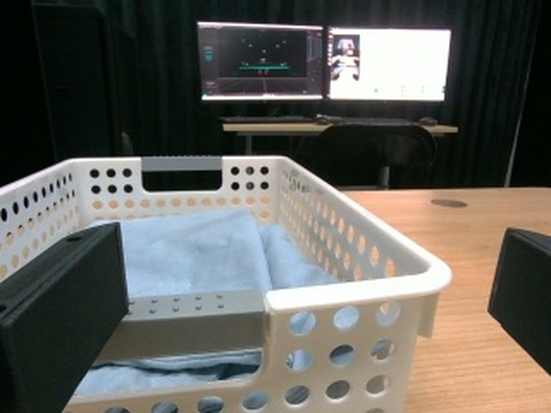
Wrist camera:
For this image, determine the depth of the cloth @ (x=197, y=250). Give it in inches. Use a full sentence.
From where the picture was taken, the cloth @ (x=197, y=250) is about 9.4 in away.
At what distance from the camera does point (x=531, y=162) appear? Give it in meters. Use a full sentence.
Point (x=531, y=162) is at a depth of 2.355 m.
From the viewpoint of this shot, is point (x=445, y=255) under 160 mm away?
no
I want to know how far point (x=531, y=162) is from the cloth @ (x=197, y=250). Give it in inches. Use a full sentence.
A string stretched from point (x=531, y=162) to the cloth @ (x=197, y=250) would measure 106.4 in.
